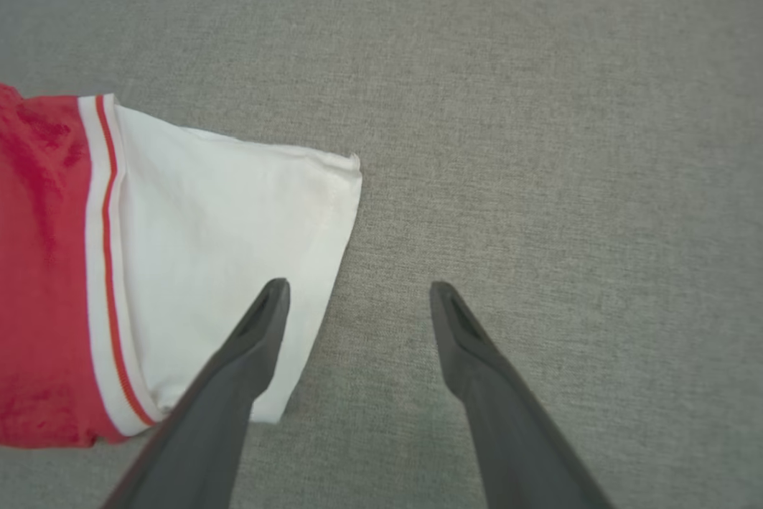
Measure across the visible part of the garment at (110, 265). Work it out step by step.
Actual span ≈ 14.7 cm
Endpoints: (92, 440), (127, 109)
Apparent span = √((127 - 92)² + (440 - 109)²) = 333 px
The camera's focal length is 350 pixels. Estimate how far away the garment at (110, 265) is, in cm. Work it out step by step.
Distance = focal length × actual span / apparent span = 350 × 14.7 / 333 = 15.5 cm
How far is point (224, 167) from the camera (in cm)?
15.9
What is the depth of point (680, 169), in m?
0.154
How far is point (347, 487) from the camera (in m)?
0.139
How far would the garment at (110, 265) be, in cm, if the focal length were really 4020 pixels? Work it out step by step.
Distance = focal length × actual span / apparent span = 4020 × 14.7 / 333 = 177.5 cm
